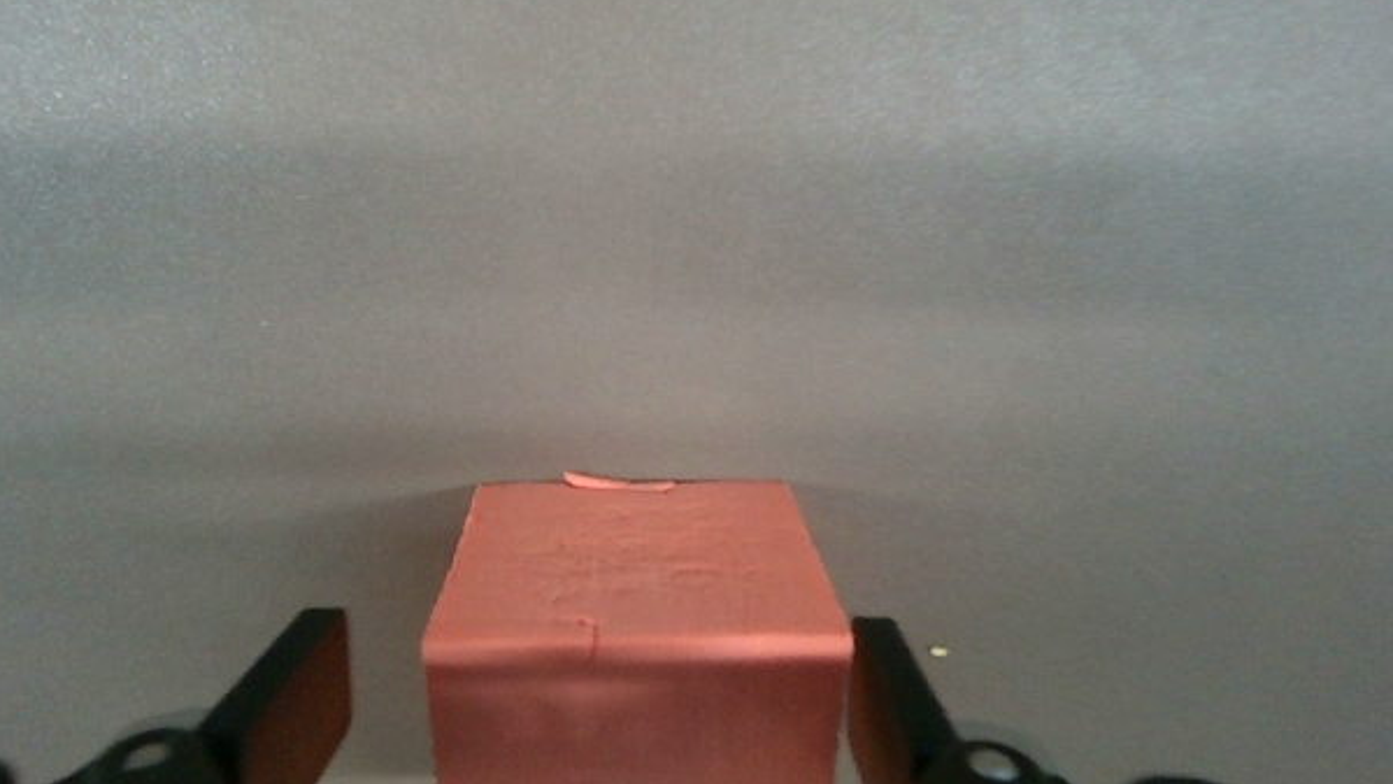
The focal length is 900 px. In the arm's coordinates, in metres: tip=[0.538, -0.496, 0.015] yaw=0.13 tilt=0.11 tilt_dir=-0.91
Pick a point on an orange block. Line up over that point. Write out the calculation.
Orange block: at (633, 601)
Where the gripper would land: (599, 671)
Gap right in the picture ≈ 0.006 m
Gap up in the picture ≈ 0.028 m
Picture right, in the arm's axes = (cos(yaw), sin(yaw)) = (cos(0.13), sin(0.13)) = (0.992, 0.130)
Picture up, in the arm's axes = (-sin(yaw), cos(yaw)) = (-0.130, 0.992)
Move = gap right × picture right + gap up × picture up = 0.006 × (0.992, 0.130) + 0.028 × (-0.130, 0.992) = (0.002, 0.029) m
Target = tip + move = (0.538, -0.496) + (0.002, 0.029) = (0.540, -0.467) m
Distance to move = √(0.002² + 0.029²) = 0.029 m
Lined up before moving (within 0.02 m)? 0.029 ≥ 0.02, so no
